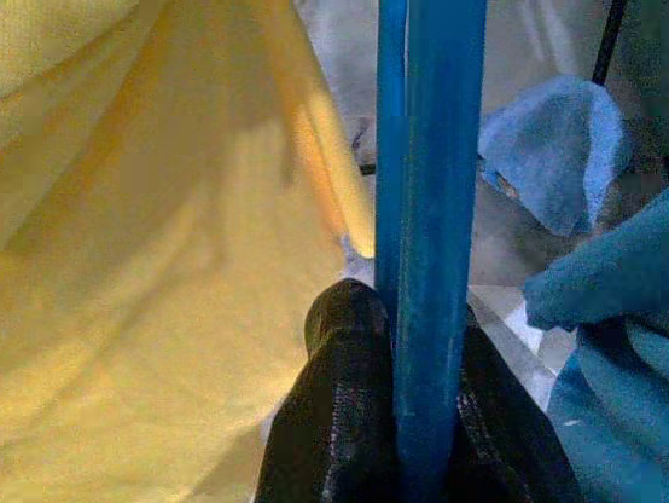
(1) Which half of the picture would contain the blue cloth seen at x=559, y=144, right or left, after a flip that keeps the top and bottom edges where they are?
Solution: Left.
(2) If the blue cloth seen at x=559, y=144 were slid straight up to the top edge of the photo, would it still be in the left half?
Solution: No.
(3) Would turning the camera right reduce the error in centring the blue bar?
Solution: Yes.
